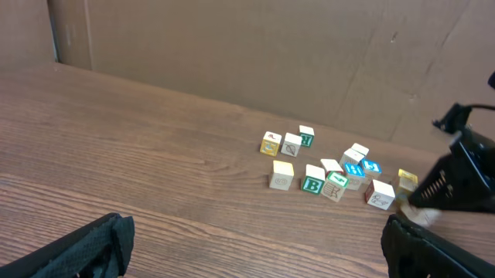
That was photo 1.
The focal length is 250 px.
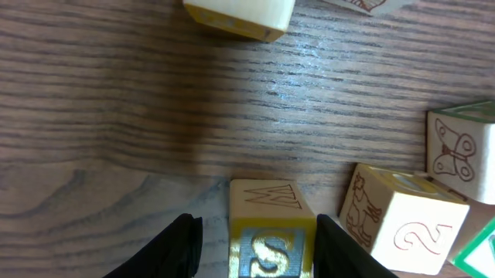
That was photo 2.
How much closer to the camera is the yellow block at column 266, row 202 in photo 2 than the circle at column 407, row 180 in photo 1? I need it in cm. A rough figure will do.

33 cm

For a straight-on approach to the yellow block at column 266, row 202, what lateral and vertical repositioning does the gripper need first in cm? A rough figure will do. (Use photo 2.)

1 cm right; 1 cm up

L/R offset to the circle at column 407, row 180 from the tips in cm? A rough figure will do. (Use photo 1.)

27 cm right

